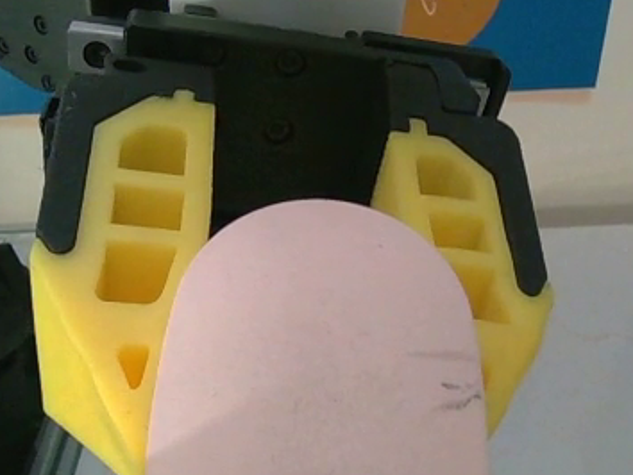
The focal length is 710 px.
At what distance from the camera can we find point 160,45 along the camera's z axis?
14.0 cm

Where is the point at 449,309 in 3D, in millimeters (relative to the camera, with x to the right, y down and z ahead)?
(17, 9, 90)

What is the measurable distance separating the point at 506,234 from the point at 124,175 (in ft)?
0.214

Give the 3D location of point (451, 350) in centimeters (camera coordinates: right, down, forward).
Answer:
(1.7, 1.4, 8.7)

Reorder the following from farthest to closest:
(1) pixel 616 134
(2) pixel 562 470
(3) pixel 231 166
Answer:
1. (1) pixel 616 134
2. (2) pixel 562 470
3. (3) pixel 231 166

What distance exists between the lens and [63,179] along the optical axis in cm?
11.1

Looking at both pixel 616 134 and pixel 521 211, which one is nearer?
pixel 521 211

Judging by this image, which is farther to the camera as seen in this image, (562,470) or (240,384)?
(562,470)

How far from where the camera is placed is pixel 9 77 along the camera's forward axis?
0.685 meters

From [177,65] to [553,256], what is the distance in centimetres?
61.7

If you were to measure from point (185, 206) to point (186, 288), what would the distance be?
2.6 centimetres

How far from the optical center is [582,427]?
496 mm

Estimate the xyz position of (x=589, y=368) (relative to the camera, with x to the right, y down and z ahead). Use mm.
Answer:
(214, 104, 548)

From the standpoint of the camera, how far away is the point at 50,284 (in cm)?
10.0

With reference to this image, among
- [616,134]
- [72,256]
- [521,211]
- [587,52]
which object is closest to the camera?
[72,256]

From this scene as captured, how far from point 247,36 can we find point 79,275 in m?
0.065

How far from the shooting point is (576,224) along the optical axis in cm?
80.9

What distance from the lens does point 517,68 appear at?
2.330 ft

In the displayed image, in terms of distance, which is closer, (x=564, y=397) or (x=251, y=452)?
(x=251, y=452)

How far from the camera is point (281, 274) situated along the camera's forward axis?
9.0 cm

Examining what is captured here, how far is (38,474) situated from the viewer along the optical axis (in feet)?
1.540

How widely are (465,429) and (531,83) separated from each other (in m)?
0.690

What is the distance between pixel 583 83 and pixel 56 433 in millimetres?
592
